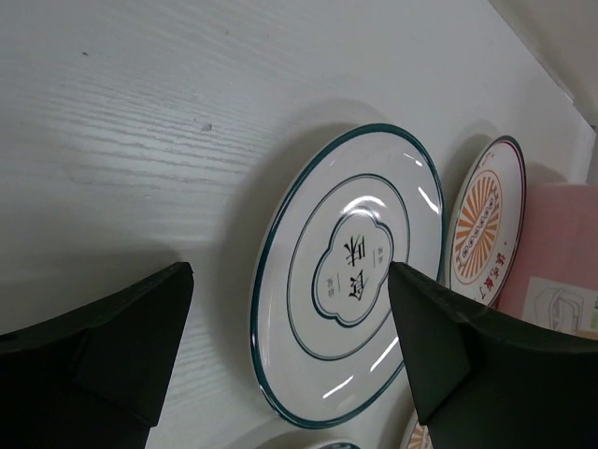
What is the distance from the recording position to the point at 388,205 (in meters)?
0.24

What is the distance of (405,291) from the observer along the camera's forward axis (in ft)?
0.41

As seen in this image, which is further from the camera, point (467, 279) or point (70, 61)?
point (467, 279)

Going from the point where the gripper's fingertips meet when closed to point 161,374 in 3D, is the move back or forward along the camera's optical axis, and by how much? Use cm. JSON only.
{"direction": "back", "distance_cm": 3.1}

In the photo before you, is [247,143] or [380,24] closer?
[247,143]

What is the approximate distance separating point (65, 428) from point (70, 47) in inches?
4.17

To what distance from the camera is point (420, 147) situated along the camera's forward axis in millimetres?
229

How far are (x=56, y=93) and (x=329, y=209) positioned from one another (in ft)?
0.44

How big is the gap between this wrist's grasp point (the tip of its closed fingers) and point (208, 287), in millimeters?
37

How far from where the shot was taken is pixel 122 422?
9.4 centimetres

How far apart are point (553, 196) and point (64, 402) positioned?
0.47 meters

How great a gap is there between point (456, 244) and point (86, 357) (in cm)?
30.6

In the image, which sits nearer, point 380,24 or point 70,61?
point 70,61

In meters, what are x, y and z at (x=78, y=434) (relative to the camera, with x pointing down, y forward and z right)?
(0.044, 0.078, -0.048)

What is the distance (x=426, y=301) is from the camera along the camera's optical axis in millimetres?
104

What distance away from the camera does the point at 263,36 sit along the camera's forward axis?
156 mm

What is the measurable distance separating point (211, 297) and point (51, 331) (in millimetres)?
84

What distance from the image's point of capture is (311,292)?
206 millimetres

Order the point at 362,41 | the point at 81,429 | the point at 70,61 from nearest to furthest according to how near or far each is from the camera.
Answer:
1. the point at 81,429
2. the point at 70,61
3. the point at 362,41

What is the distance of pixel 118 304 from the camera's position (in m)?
0.10

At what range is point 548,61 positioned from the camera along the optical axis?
0.42 m

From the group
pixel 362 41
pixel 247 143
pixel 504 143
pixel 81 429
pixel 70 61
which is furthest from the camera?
pixel 504 143

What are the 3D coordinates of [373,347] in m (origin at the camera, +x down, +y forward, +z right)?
(0.085, 0.263, 0.052)

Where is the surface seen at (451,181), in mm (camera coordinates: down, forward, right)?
(-40, 301, 124)

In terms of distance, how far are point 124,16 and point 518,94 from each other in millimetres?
388

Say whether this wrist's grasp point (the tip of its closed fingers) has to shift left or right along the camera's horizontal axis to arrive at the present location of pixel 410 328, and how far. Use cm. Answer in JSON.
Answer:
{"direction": "right", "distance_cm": 4.2}

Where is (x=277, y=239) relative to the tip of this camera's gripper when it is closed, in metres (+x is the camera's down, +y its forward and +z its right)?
(-0.011, 0.030, -0.006)
